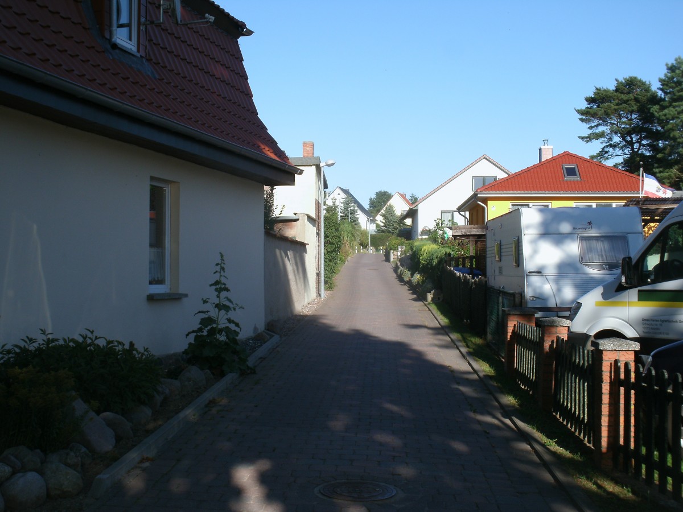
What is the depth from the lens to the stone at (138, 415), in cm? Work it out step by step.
Edges: (126, 415), (151, 415)
Actual span across the view: about 25.6 cm
Span in the image = 151 - 126 = 25 px
Focal length: about 640 px
Depth = focal length * actual span / span in the image = 640 * 25.6 / 25 = 655.4 cm
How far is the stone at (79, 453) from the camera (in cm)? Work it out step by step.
Edges: (72, 443), (89, 462)
Actual span across the view: about 21.8 cm
Span in the image = sqrt((89 - 72)^2 + (462 - 443)^2) = 25 px
Depth = focal length * actual span / span in the image = 640 * 21.8 / 25 = 558.1 cm
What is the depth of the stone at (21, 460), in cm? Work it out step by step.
Edges: (0, 459), (43, 459)
Actual span across the view: about 33.2 cm
Span in the image = 43 - 0 = 43 px
Depth = focal length * actual span / span in the image = 640 * 33.2 / 43 = 494.1 cm
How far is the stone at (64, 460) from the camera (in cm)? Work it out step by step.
Edges: (46, 457), (81, 467)
Actual span across the view: about 29.6 cm
Span in the image = sqrt((81 - 46)^2 + (467 - 457)^2) = 36 px
Depth = focal length * actual span / span in the image = 640 * 29.6 / 36 = 526.2 cm
